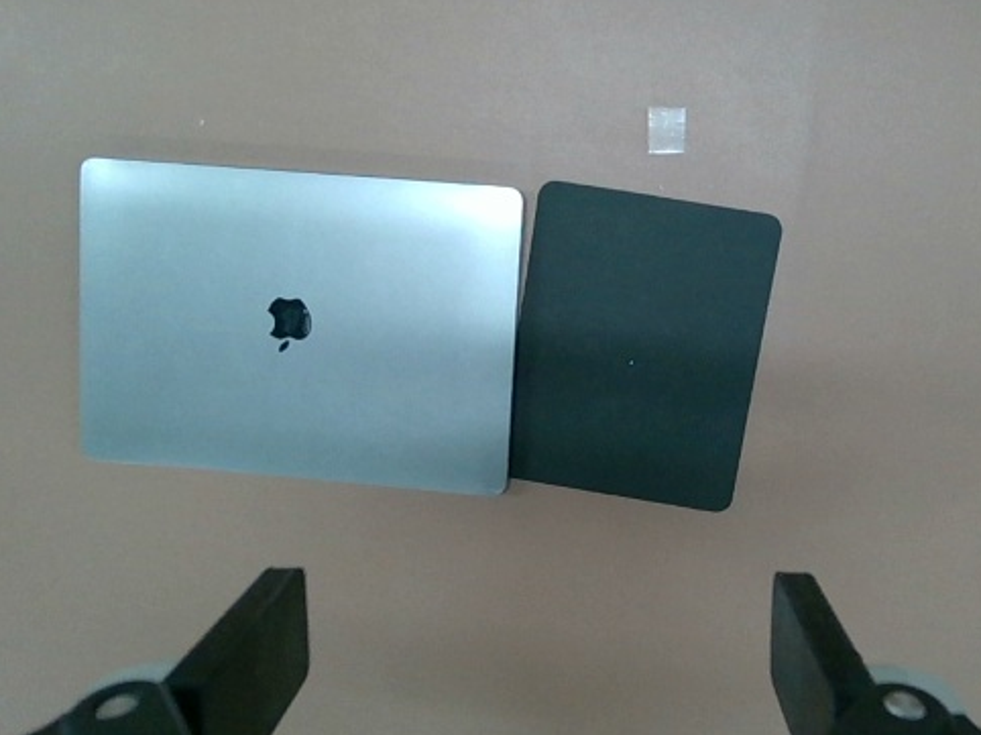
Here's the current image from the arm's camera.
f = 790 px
In the direction the gripper is pointing, how far off is the silver laptop? Give it in cm.
37.2
From the jaws, how far left or right is the silver laptop? Give it in cm. Count right as positive.
-19.6
Homework: in the wrist camera image, how far above or below the gripper axis is the silver laptop? Give it in cm. Use signs: + is up.
+0.9
